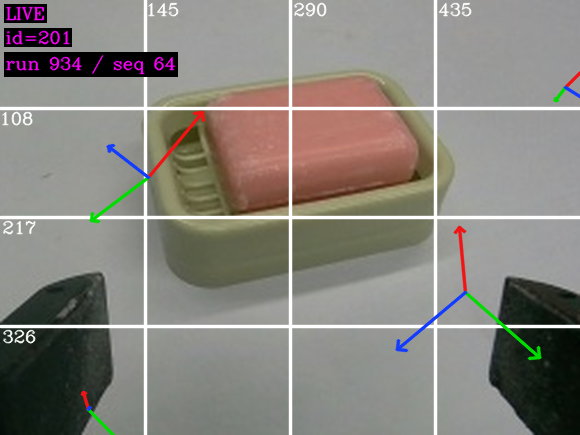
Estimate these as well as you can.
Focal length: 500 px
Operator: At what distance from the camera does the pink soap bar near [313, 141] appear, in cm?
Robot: About 18.8 centimeters
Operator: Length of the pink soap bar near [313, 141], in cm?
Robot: About 7.8 centimeters
